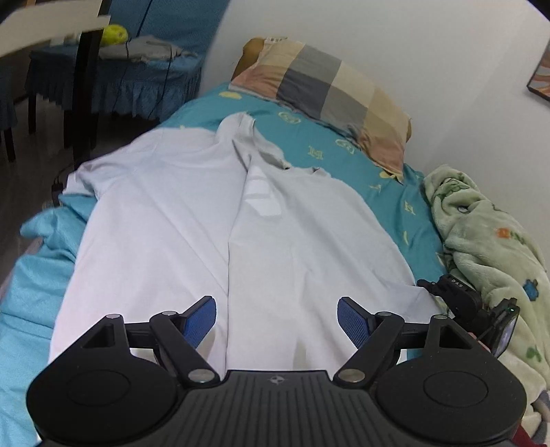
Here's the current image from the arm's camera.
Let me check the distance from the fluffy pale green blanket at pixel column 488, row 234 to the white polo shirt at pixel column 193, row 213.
63.5 centimeters.
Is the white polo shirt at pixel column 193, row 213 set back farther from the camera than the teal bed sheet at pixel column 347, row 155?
Nope.
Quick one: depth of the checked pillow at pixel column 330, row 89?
82.5 centimeters.
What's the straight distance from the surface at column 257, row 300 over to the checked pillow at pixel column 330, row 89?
86.4 centimeters.
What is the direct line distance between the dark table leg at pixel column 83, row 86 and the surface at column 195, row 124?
39.2 centimeters.
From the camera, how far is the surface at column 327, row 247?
34.4 centimeters.
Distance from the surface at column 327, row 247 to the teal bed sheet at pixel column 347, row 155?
49.2 centimeters.
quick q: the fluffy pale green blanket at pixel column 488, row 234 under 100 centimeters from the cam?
Yep.
